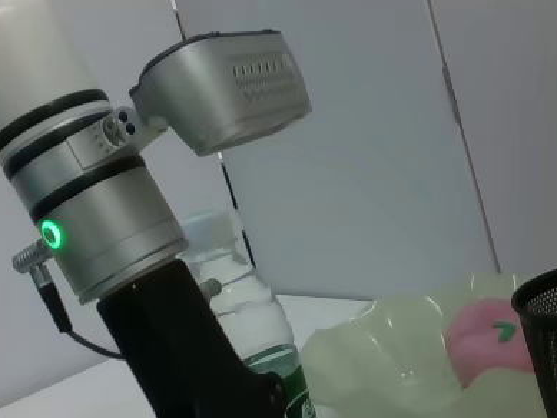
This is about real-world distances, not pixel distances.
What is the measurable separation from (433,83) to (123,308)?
1.432 ft

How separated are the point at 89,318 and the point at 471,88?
19.55 inches

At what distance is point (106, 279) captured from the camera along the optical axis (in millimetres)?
348

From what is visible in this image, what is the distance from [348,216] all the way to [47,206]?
0.548m

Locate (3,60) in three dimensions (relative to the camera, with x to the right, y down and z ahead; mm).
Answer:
(-111, -60, 353)

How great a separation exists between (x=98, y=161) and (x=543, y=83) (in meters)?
0.385

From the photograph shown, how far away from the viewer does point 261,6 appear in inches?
34.48

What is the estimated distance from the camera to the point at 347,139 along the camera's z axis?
2.741 feet

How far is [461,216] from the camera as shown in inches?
29.12

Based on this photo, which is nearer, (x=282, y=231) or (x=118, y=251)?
(x=118, y=251)

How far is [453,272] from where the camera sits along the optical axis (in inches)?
30.33

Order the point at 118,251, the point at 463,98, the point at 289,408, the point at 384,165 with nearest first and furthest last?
the point at 118,251 → the point at 289,408 → the point at 463,98 → the point at 384,165

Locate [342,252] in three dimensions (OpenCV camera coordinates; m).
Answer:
(0.067, 0.046, 0.904)

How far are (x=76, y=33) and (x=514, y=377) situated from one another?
25.98 inches

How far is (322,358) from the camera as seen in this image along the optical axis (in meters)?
0.590

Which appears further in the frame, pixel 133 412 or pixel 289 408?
pixel 133 412

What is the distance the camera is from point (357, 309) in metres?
0.875

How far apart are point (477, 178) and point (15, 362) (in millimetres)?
518

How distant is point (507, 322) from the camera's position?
0.575 meters

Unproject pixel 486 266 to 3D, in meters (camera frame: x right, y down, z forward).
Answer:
(0.175, 0.049, 0.733)

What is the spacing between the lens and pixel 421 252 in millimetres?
798

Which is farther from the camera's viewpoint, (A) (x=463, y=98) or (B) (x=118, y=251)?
(A) (x=463, y=98)

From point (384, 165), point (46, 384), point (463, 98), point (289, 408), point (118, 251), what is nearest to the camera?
point (118, 251)
